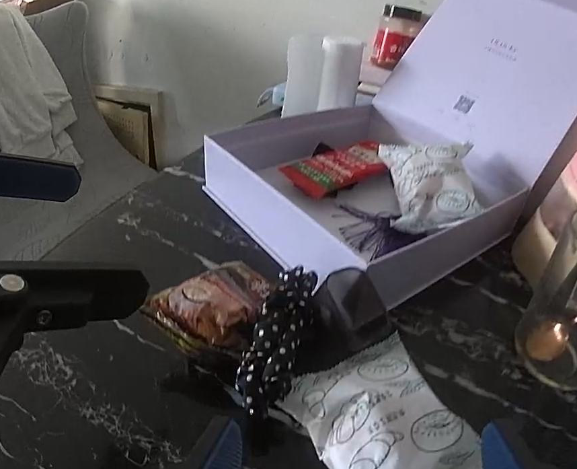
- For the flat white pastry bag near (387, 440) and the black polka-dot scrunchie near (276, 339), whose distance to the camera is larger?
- the black polka-dot scrunchie
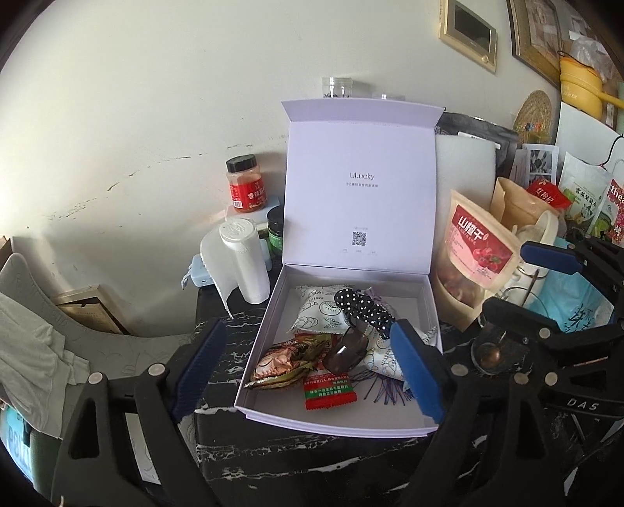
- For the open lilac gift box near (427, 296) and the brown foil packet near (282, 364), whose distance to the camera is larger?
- the open lilac gift box
